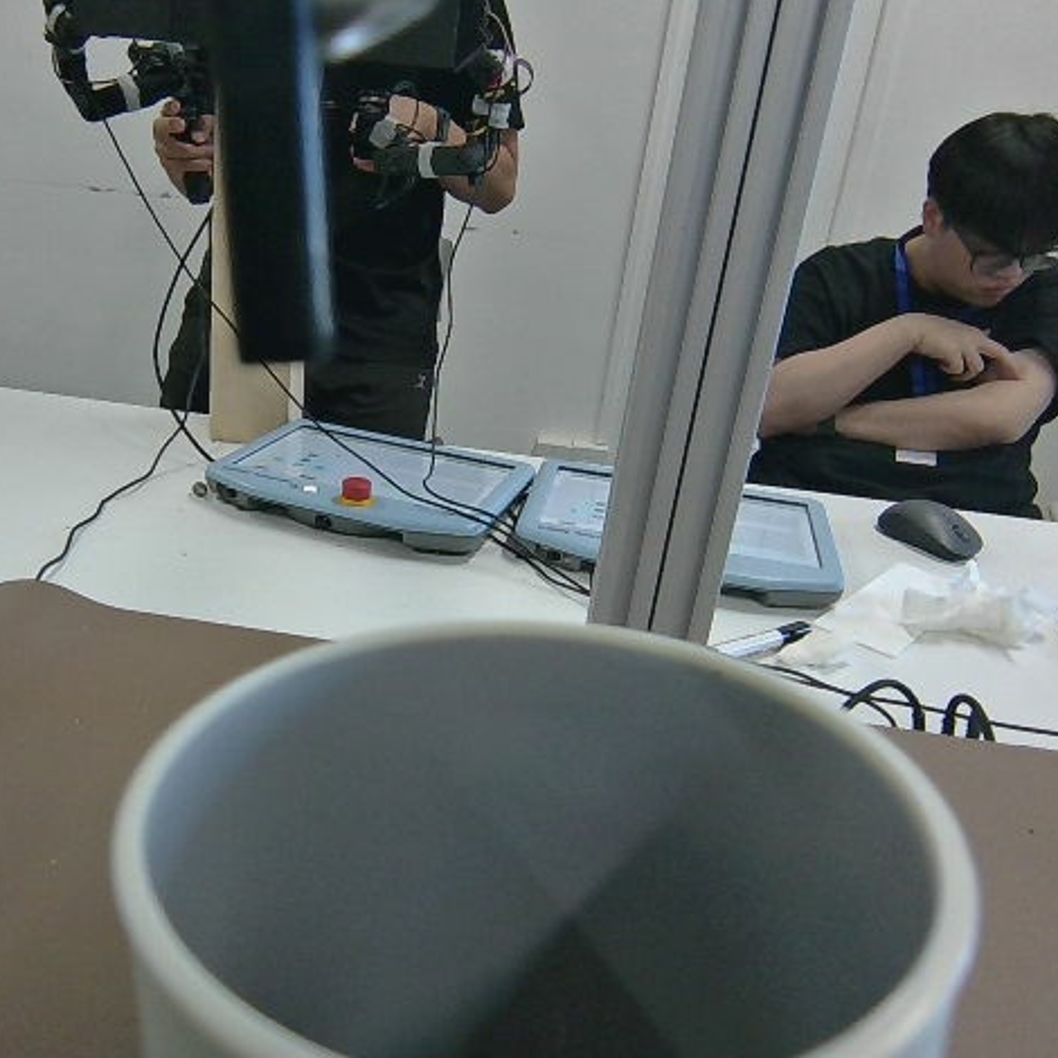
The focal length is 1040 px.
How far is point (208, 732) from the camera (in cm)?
12.1
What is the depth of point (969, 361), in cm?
148.2
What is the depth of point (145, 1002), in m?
0.094
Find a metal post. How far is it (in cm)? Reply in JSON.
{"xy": [723, 293], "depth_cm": 47.4}
